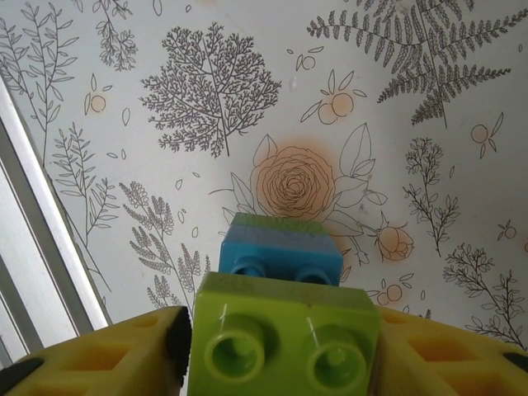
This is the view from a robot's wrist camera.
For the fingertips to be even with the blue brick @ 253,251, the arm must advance 0.006 m.
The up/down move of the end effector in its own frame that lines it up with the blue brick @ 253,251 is 0.020 m up.
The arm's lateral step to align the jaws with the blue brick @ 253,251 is 0.005 m left.
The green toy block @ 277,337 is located 0.031 m from the end effector's fingertips.
